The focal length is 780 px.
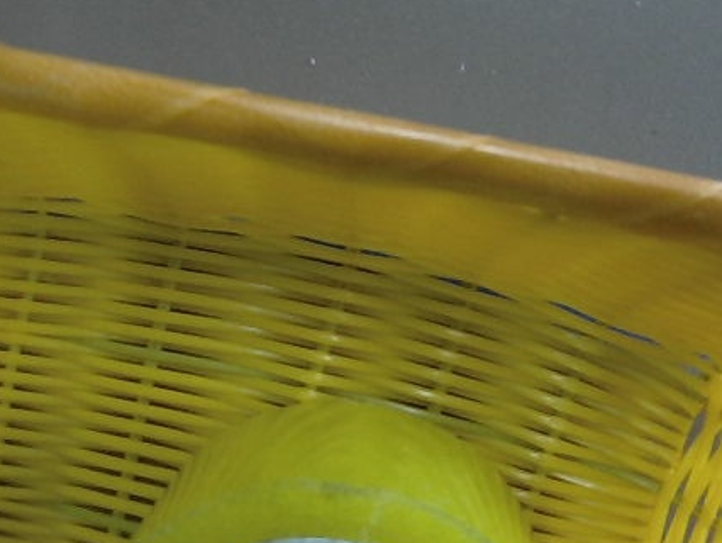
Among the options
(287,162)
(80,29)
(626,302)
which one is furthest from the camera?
(80,29)

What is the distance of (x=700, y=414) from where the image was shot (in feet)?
0.64

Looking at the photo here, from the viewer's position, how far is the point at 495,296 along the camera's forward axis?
19.4 centimetres

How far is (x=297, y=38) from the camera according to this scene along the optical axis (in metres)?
0.20

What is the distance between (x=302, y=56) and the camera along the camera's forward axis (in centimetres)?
20.2

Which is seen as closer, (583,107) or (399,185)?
(399,185)

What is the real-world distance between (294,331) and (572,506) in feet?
0.28

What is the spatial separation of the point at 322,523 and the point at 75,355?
89mm

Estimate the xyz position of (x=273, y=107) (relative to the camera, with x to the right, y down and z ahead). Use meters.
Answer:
(-0.015, -0.028, 0.134)

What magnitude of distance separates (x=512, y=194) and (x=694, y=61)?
3.53 inches

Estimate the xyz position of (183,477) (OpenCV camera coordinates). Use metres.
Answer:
(-0.042, 0.049, 0.185)

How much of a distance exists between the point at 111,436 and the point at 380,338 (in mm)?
75

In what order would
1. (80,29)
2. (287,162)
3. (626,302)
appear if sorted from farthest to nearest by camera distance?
(80,29) → (626,302) → (287,162)

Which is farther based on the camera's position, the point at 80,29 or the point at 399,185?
the point at 80,29

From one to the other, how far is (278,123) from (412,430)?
8.8 centimetres

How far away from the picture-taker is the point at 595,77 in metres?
0.20

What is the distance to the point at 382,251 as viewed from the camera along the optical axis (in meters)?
0.19

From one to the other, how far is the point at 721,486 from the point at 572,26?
0.12 meters

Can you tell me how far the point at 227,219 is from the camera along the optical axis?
0.19 metres

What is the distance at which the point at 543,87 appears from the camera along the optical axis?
199 mm

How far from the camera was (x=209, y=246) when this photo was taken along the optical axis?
0.651 ft

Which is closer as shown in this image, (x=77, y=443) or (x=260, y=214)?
(x=260, y=214)

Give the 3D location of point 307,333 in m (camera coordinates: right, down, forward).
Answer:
(-0.013, 0.016, 0.198)
